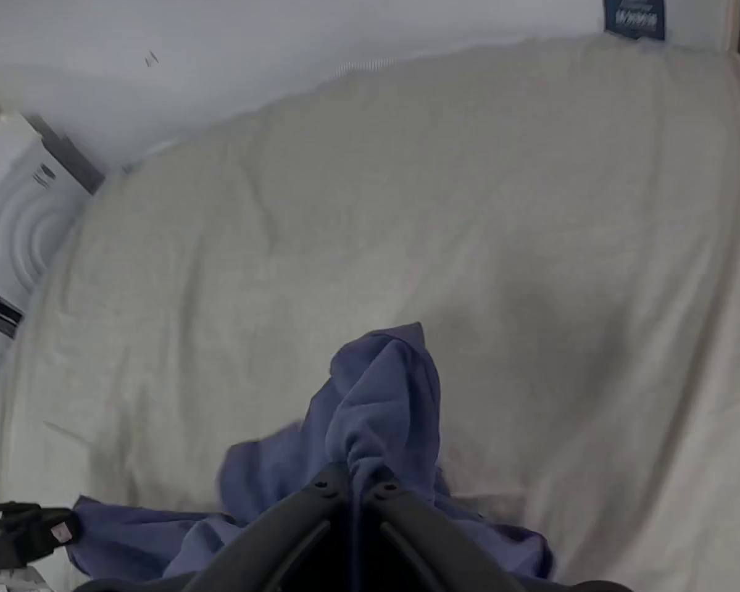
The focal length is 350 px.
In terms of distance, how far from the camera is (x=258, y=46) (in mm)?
749

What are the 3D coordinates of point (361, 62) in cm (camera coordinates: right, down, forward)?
(-1.7, -56.6, 73.2)

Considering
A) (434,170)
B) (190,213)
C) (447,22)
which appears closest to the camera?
(434,170)

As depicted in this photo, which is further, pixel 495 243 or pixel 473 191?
pixel 473 191

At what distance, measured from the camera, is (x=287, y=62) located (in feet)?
2.575

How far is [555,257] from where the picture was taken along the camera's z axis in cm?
29.3

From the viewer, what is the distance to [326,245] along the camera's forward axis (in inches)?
15.50

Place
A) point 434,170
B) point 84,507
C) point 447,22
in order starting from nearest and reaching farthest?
point 84,507, point 434,170, point 447,22

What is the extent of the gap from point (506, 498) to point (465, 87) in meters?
0.575

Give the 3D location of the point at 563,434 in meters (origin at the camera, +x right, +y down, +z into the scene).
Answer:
(0.142, 0.099, 0.218)

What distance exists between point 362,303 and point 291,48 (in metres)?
0.796

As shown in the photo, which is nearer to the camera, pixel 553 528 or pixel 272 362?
pixel 553 528

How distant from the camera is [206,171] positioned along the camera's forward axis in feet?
2.110

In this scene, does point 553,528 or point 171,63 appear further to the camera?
point 171,63

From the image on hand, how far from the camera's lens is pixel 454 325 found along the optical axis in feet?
0.960

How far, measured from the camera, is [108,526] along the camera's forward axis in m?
0.214

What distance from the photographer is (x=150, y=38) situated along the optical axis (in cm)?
70.0

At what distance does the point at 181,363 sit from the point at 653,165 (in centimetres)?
60.9

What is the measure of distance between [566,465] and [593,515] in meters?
0.044

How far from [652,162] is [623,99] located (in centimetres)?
16.5

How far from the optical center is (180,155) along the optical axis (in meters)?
0.769

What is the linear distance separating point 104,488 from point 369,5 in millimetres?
1044

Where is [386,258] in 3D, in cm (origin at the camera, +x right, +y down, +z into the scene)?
(1.7, -3.8, 35.4)
